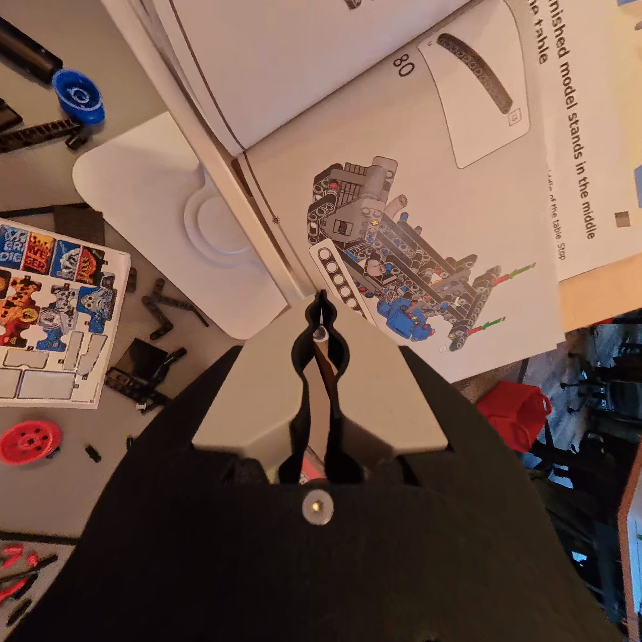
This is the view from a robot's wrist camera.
### Between the sticker sheet at (52,312) and the white stand at (156,194), which is nearer the lens?
sticker sheet

### What's the spatial distance between the red bin at (514,413) and the spot at pixel (522,325)? Measure in cm. Digits only.
208.6

### Can you measure the white stand at (156,194) to the spot at pixel (83,461)? Measure in cm. Digits only.
25.7

